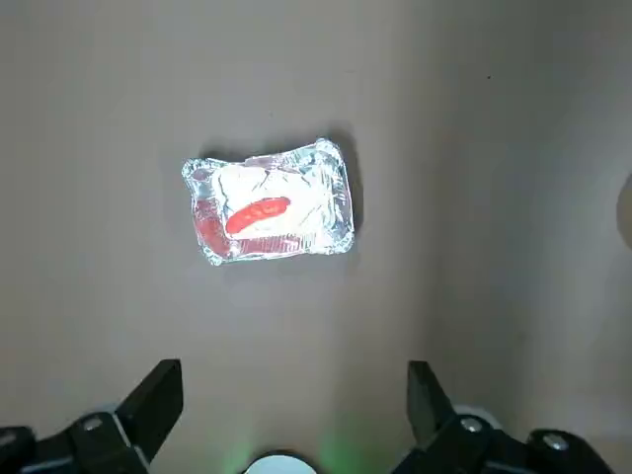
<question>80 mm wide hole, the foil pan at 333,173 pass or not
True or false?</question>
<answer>false</answer>
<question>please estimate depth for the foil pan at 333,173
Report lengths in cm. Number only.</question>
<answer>53.4</answer>
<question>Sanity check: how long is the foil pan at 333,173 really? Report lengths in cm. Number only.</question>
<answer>23.0</answer>
